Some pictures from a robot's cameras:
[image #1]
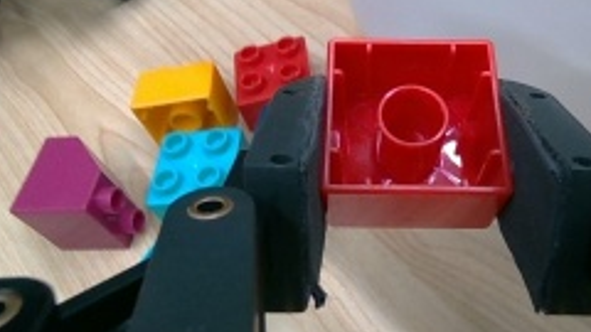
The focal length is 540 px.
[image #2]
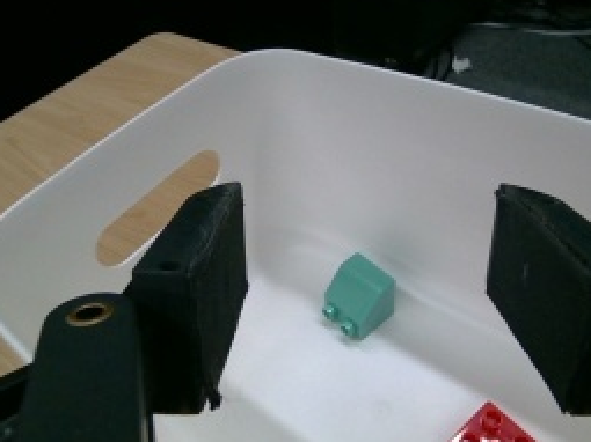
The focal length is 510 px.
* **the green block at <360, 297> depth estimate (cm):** 28.9
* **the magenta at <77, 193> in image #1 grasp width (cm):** 4.3
